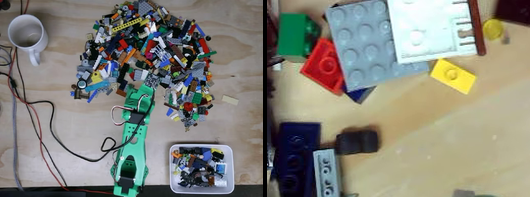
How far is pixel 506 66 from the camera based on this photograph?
0.180 m

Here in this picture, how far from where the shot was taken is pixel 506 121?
0.179 meters

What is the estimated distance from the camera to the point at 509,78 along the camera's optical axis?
0.589 ft

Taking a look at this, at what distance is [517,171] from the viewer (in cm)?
17.6

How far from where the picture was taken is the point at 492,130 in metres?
0.179

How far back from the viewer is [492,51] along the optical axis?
0.181 m

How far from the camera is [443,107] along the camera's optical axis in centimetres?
18.1

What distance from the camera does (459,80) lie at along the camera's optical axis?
17.7 centimetres

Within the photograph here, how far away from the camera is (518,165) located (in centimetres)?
17.7

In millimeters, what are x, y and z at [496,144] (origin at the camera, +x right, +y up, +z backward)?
(49, -23, -178)
